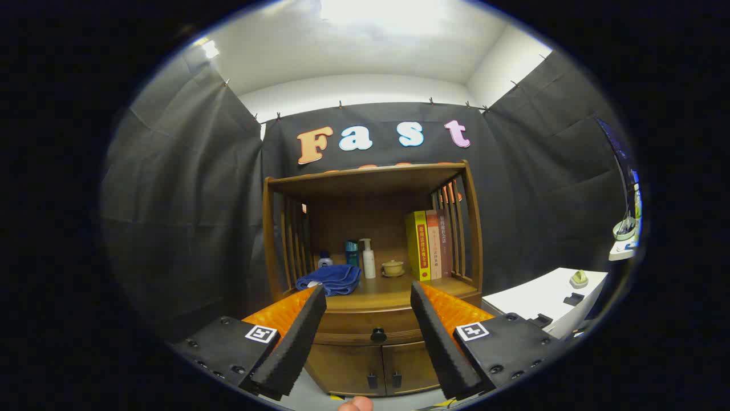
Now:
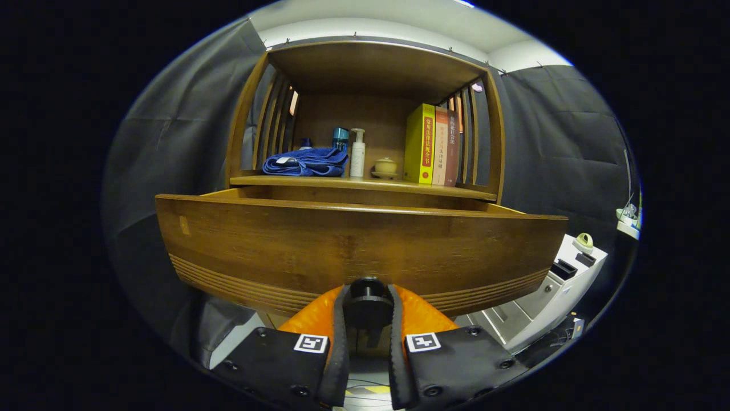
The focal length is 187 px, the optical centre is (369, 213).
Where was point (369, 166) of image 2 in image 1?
[379, 267]
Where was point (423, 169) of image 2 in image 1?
[422, 270]
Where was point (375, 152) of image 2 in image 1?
[382, 254]
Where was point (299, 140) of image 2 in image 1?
[317, 250]
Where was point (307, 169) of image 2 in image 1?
[332, 292]
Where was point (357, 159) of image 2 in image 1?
[368, 265]
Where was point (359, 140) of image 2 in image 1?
[367, 249]
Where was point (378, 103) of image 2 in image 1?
[377, 206]
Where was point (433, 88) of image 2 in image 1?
[421, 187]
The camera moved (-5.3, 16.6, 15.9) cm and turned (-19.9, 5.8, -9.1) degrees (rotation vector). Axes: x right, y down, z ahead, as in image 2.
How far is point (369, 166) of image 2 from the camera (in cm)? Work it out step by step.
Same point in image 1: (379, 267)
Lens distortion: too large to triangulate
Estimated depth ≈ 62.7 cm
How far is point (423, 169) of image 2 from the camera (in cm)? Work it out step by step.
Same point in image 1: (422, 270)
Lens distortion: too large to triangulate
Estimated depth ≈ 48.8 cm
